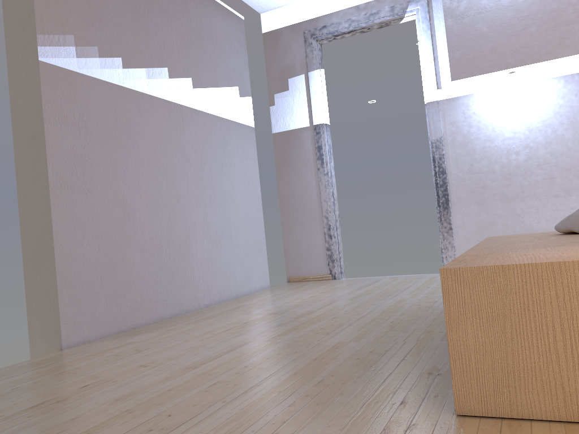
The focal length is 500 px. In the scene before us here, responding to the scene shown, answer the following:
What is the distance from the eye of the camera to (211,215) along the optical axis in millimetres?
3397

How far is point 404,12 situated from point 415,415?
353 cm

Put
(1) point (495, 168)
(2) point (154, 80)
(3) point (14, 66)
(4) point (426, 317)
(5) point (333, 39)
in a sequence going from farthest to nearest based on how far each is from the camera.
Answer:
(5) point (333, 39) → (1) point (495, 168) → (2) point (154, 80) → (3) point (14, 66) → (4) point (426, 317)

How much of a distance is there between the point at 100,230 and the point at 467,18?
2.80 meters

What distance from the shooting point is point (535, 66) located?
339 centimetres

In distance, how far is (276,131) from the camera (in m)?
4.38

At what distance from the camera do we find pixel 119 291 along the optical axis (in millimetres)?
2570

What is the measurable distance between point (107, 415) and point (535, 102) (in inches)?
134

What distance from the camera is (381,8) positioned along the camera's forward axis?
3.97 m

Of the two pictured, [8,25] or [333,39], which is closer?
[8,25]

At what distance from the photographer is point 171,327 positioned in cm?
256

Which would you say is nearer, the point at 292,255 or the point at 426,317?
the point at 426,317

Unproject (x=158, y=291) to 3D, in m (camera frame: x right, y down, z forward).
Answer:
(-0.74, 0.42, 2.83)

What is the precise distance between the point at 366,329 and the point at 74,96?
1760mm

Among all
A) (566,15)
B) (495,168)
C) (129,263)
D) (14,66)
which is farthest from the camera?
(495,168)

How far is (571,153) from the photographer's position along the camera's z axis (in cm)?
342

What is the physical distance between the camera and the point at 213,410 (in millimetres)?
1220

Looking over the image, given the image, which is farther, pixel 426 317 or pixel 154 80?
pixel 154 80

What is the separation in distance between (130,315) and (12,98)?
1.20 meters

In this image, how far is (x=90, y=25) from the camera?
2582mm

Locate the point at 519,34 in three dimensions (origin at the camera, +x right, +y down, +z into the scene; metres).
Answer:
(1.54, -1.22, 3.35)

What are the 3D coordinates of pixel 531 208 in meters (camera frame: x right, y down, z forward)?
(1.70, -0.06, 3.53)

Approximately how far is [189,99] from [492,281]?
8.83 ft
